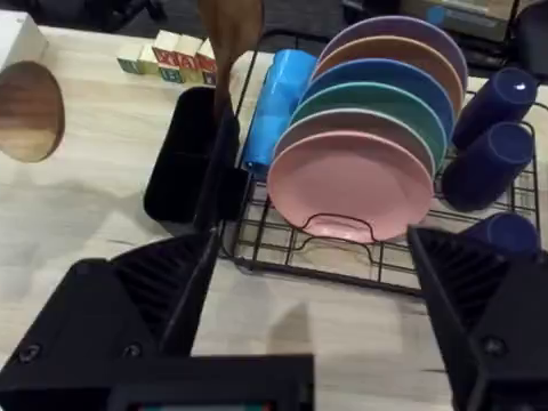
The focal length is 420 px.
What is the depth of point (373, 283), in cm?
47.9
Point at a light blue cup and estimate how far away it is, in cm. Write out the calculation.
Location: (275, 103)
Endpoints: (250, 170), (298, 50)
Span in the image = √((298 - 250)² + (170 - 50)²) = 129 px
Real span ≈ 16.1 cm
Depth = focal length × real span / span in the image = 420 × 16.1 / 129 = 52.4 cm
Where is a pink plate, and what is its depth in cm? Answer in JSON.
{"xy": [351, 182], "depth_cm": 45.2}
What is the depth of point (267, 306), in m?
0.48
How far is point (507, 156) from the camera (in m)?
0.43
